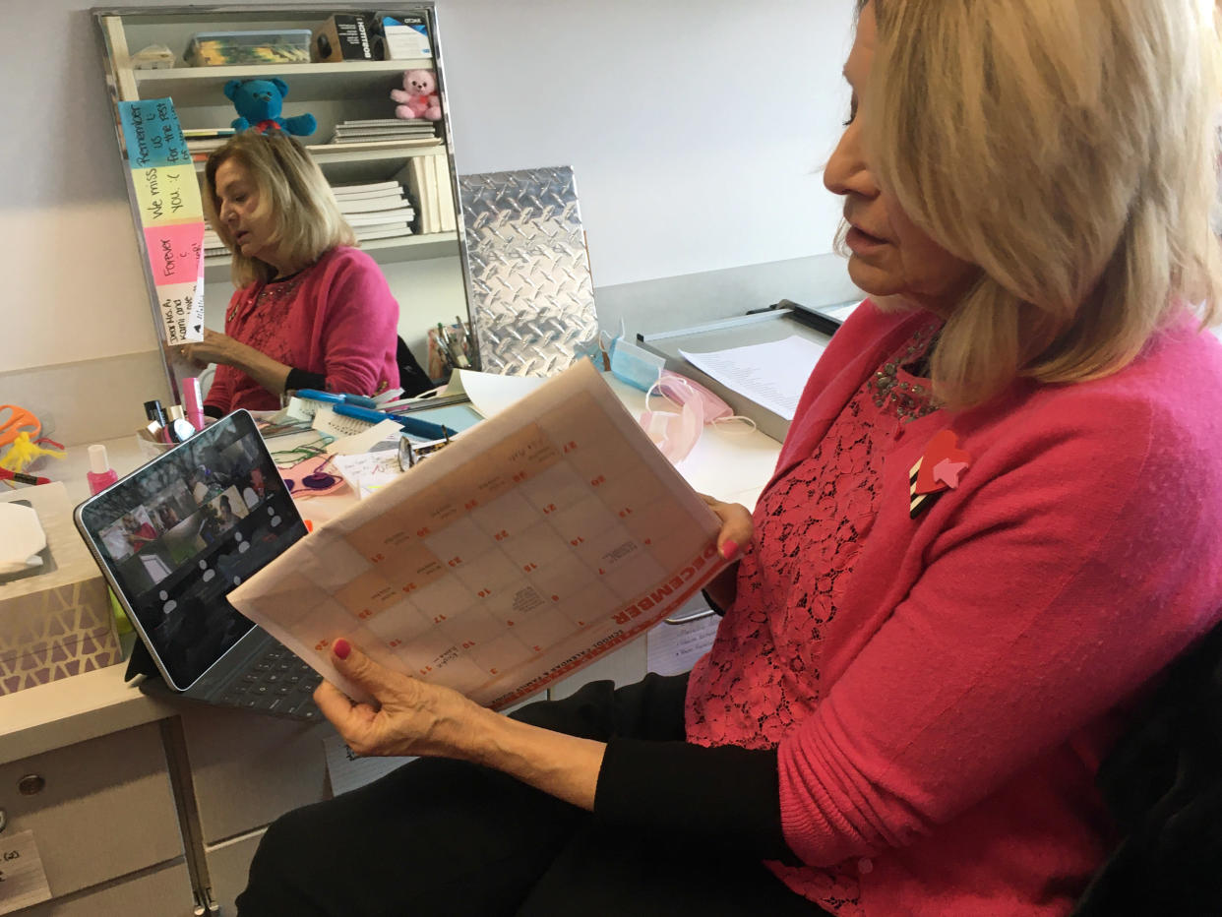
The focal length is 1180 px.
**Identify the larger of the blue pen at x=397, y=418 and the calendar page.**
Going with the calendar page.

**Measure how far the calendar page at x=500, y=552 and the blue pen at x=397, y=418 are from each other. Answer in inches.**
It's about 21.0 in.

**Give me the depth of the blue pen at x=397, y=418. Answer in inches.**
I'd estimate 52.3 in.

